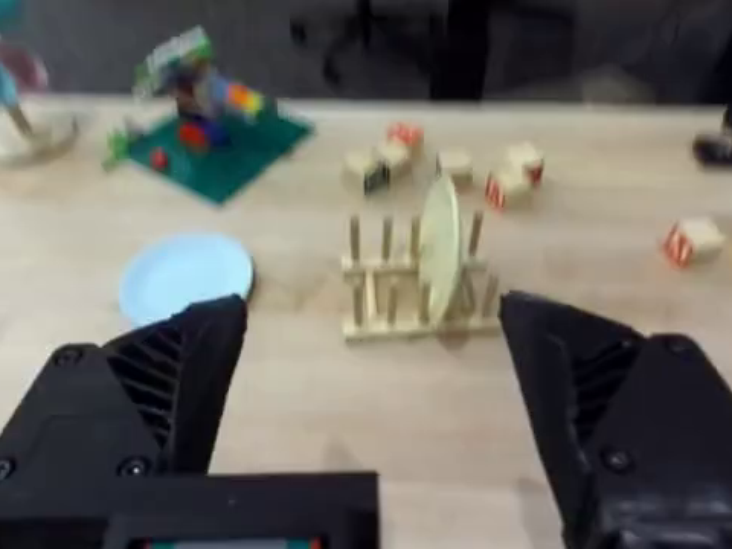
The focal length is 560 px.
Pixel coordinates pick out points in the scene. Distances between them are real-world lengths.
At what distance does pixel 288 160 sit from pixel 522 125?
267 millimetres

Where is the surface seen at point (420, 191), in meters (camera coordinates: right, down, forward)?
(0.055, -0.085, 0.565)

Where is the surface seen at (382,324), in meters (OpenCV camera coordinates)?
(0.013, 0.039, 0.445)

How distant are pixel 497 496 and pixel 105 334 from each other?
33.0 centimetres

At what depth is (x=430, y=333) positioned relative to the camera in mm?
445

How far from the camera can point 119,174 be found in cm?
59.3

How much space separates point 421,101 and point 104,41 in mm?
1543

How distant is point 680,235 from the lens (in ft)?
1.583

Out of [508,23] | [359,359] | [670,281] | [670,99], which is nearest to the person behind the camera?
[359,359]

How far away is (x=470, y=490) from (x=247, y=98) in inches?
16.28

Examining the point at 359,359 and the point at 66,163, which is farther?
the point at 66,163

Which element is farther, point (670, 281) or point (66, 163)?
point (66, 163)

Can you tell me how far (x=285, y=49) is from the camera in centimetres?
252.2

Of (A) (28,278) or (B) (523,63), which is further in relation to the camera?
(B) (523,63)

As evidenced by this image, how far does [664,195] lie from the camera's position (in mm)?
553

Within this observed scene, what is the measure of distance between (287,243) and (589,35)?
246.0 centimetres

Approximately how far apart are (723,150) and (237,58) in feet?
7.470

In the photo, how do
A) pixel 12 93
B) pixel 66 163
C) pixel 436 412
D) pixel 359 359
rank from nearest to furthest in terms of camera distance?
pixel 436 412
pixel 359 359
pixel 12 93
pixel 66 163

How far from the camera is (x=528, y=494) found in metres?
0.373

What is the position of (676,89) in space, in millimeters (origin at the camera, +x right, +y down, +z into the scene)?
(1226, -734, 2182)

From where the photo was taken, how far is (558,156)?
59.6 cm

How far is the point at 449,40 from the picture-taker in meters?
2.179

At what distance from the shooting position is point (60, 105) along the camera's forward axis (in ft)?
2.220
